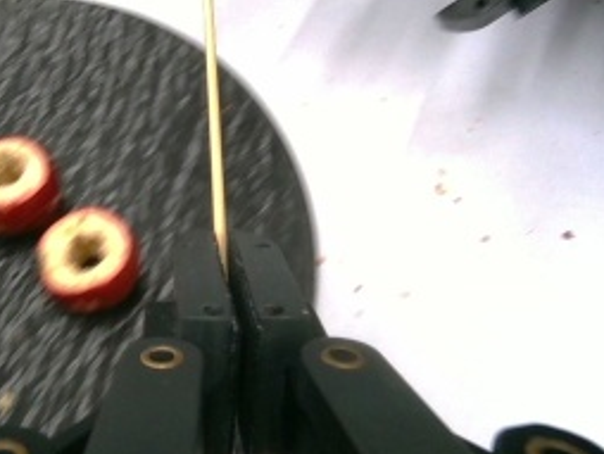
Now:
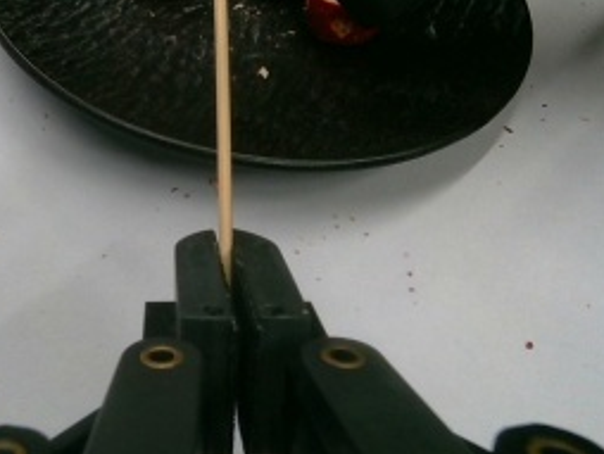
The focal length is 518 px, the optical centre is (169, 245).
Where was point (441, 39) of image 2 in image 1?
hidden
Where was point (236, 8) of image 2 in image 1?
out of view
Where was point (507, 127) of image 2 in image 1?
hidden
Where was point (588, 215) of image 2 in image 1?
out of view
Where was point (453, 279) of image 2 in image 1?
out of view
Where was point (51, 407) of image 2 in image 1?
out of view
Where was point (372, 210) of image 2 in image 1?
out of view
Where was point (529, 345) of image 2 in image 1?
out of view
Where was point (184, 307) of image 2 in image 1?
on the gripper
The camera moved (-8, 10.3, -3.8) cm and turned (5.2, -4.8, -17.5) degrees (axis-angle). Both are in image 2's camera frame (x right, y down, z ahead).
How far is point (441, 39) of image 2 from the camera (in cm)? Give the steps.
Match in image 1: hidden, so can't triangulate
Depth ≈ 19.3 cm
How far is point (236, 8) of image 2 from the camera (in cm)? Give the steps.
Match in image 1: out of view, so can't triangulate
Depth ≈ 20.3 cm
